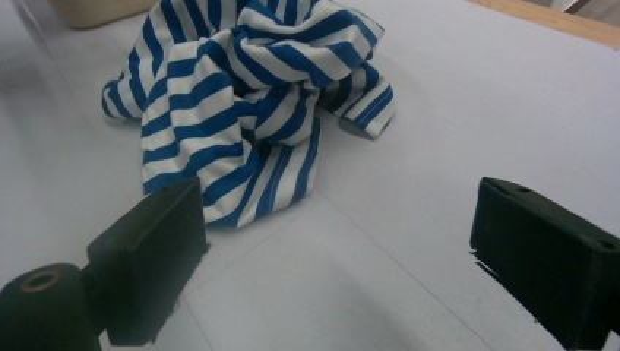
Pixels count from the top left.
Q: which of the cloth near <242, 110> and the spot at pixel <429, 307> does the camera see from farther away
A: That's the cloth near <242, 110>.
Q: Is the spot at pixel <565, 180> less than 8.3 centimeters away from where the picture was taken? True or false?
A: False
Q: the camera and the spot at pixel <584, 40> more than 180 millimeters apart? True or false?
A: True
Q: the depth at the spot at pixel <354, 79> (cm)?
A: Roughly 21.7 centimeters from the viewpoint.
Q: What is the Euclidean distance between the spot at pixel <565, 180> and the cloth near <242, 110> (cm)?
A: Close to 19.7 centimeters.
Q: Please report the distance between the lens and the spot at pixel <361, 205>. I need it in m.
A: I'd estimate 0.186 meters.
